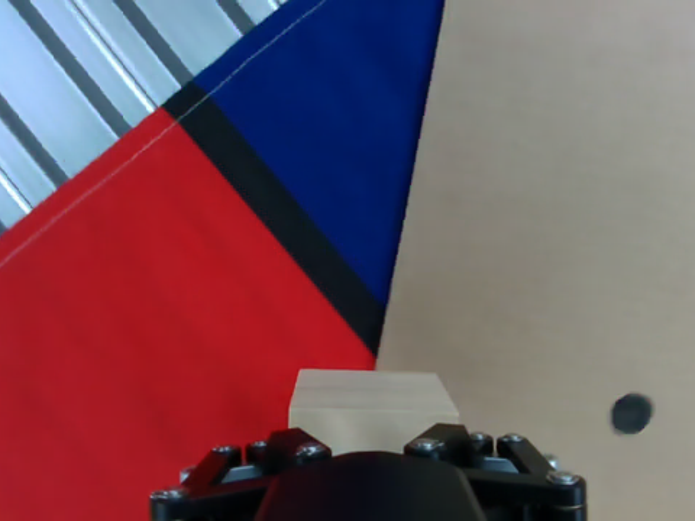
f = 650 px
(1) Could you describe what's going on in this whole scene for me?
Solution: A black gripper at the bottom of the view is at a pale, wood-colored block. Beyond it lies a red and blue fabric-like sheet divided by a black band, next to a plain tan surface with a dark round spot. A ridged, silvery surface shows in the upper left corner.
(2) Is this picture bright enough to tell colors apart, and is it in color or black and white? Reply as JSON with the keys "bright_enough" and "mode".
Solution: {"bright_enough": true, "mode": "color"}
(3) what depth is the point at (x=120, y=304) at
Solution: Roughly 32.6 cm from the viewpoint.
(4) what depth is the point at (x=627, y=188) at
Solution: About 32.3 cm from the camera.
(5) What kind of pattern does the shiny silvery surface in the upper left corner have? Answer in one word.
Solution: Stripes
